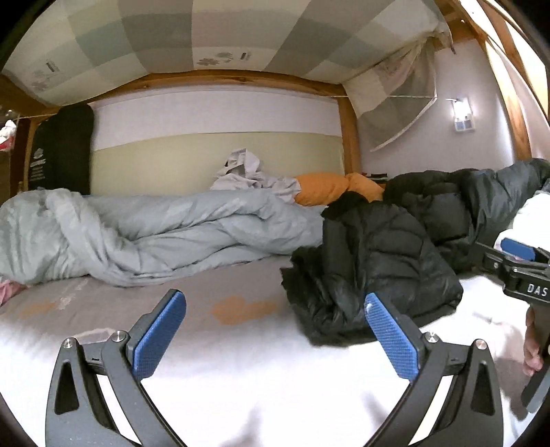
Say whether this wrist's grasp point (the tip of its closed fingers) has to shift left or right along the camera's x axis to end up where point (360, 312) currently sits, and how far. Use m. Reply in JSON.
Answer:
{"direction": "right", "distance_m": 0.112}

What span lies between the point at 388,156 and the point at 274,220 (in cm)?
75.5

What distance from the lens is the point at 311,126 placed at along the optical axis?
1.121 meters

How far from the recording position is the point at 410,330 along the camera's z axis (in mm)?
67

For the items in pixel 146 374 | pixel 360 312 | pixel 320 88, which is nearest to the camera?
pixel 146 374

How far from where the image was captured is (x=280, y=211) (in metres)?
0.695

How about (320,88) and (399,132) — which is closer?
(399,132)

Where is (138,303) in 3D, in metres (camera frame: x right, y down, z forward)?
(-0.319, 0.173, 0.405)

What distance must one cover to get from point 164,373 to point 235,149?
998 mm

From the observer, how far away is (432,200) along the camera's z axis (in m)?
0.370

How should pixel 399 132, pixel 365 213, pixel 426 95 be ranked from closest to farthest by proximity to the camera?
pixel 365 213 < pixel 426 95 < pixel 399 132

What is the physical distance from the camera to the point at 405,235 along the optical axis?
295mm

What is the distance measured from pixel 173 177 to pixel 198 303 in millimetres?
723

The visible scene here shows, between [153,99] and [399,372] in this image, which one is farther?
[153,99]

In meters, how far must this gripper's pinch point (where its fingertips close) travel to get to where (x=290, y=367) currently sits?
0.183

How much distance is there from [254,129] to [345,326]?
1.030 meters

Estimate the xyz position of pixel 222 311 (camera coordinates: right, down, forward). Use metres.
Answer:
(-0.100, 0.161, 0.390)

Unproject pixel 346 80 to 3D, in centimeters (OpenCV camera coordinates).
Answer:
(43.5, -89.0, 97.1)

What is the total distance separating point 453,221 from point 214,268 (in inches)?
25.70

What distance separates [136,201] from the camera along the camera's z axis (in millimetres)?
664

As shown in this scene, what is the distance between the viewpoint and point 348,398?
17.0 cm

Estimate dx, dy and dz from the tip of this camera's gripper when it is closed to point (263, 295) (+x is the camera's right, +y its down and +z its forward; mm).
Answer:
(-21, 110, 327)

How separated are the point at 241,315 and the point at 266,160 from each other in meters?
0.861

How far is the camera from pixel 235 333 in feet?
1.053

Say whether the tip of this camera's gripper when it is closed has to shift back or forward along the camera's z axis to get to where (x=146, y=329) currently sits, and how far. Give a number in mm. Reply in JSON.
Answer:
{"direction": "back", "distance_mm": 58}

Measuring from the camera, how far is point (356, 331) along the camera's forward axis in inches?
10.00
